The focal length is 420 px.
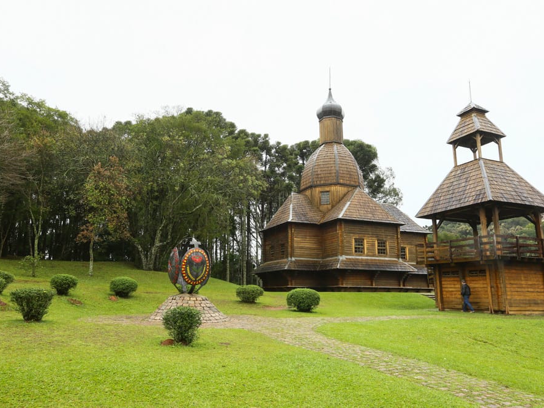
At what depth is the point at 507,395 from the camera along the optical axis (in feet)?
25.2

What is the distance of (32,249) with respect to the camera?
3783 cm

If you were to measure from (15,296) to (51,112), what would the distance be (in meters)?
25.7

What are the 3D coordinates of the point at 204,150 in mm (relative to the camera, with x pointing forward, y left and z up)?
(31644, 5096, 4080)

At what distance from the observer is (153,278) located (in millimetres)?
28968

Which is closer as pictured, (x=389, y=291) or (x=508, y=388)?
(x=508, y=388)

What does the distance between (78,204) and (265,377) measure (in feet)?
105

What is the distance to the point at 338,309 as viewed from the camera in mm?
21269

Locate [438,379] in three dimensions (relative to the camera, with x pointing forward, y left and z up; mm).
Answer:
(8332, -3326, -3508)

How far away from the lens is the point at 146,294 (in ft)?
74.9

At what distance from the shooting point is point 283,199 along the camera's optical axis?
158ft

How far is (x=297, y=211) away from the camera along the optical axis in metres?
32.6

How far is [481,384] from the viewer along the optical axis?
327 inches

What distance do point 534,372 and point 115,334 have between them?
1040 cm

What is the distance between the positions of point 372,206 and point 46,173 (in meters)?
23.4

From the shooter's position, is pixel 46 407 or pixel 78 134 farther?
pixel 78 134

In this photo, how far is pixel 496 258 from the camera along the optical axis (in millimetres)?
18198

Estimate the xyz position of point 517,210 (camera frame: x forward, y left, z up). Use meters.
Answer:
(21.66, -12.78, -0.35)

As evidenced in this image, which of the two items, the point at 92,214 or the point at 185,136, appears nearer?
the point at 92,214

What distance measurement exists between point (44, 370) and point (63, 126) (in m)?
28.0

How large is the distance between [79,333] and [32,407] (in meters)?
5.60

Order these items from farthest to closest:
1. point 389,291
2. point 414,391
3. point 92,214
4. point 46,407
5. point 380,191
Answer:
point 380,191
point 389,291
point 92,214
point 414,391
point 46,407

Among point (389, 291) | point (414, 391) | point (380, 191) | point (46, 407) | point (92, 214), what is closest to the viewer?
point (46, 407)
